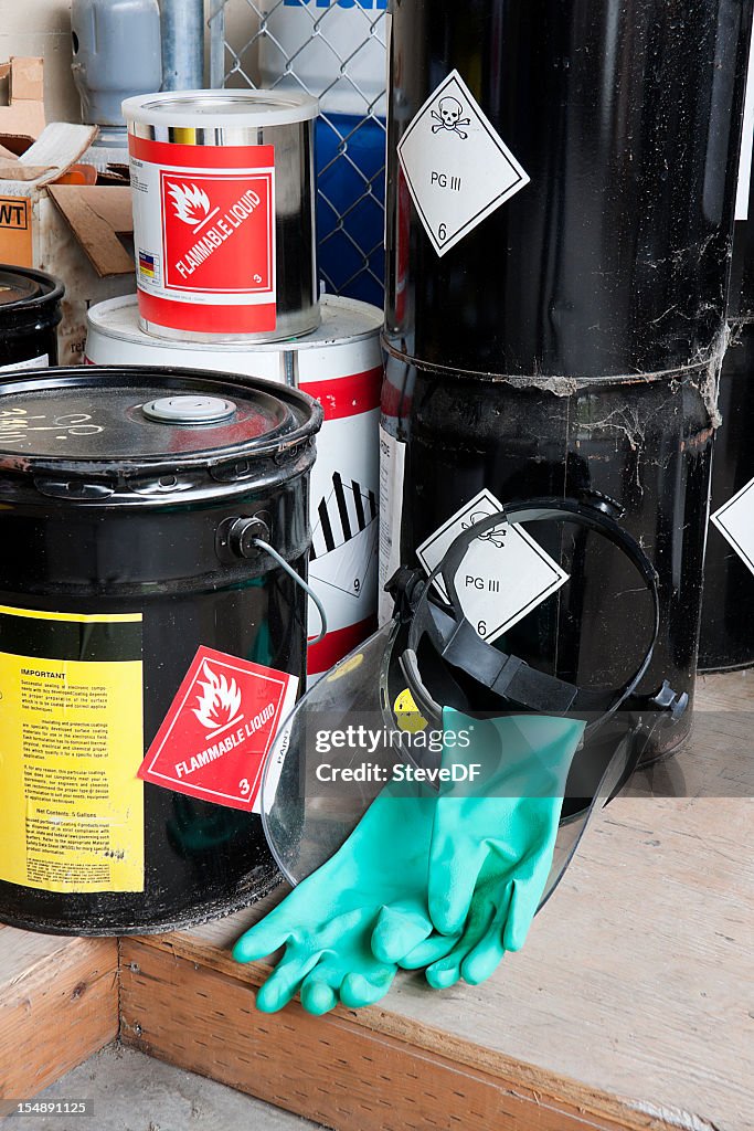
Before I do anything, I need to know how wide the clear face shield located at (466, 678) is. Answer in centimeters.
28.9 centimeters
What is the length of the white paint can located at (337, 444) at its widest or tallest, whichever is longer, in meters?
0.388 meters
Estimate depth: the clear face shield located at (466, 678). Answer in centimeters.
161.1 centimeters
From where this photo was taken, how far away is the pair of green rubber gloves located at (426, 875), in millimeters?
1482 millimeters
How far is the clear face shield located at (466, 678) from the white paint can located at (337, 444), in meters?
0.287 meters
